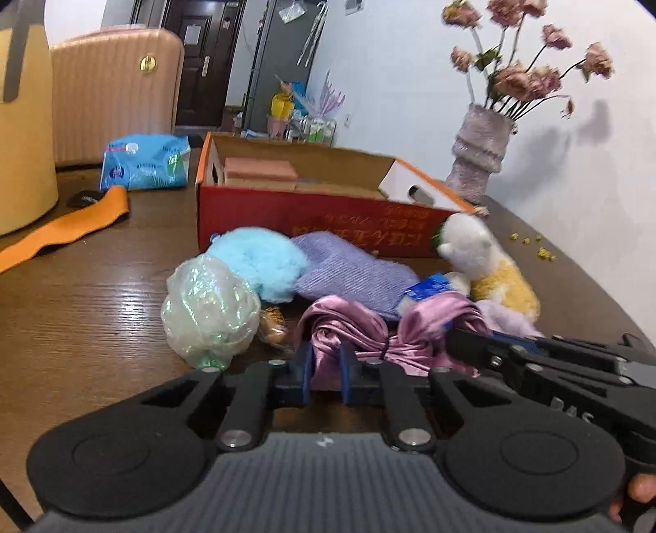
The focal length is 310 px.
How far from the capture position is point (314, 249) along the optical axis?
24.6cm

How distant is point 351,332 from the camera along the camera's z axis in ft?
0.55

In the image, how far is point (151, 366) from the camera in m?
0.16

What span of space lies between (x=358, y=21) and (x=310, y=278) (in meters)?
2.21

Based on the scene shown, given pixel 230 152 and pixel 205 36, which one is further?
pixel 205 36

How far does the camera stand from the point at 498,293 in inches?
9.73

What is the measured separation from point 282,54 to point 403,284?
9.667ft

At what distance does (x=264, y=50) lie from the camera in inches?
88.37

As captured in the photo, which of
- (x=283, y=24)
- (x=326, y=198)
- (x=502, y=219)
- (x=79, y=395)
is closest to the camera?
(x=79, y=395)

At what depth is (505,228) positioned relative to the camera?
585mm

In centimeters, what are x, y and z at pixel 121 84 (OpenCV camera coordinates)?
(-31.6, -29.1, 32.3)

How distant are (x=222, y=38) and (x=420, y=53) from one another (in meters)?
3.64

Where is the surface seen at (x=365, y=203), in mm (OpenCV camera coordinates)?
(36, -65, 278)

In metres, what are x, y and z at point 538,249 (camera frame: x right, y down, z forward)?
(0.452, -0.051, 0.543)

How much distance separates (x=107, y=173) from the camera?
1.024 feet

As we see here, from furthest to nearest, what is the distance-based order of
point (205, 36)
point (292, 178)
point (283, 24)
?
point (205, 36), point (283, 24), point (292, 178)

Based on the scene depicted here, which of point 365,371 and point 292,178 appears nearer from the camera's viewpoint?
point 365,371

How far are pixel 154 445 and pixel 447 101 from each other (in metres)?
1.28

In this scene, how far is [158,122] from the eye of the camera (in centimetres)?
39.2

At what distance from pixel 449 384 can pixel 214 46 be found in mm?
4780

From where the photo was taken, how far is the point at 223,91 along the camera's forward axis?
368.7 cm

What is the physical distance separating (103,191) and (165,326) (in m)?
0.30

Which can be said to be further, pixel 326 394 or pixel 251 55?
pixel 251 55
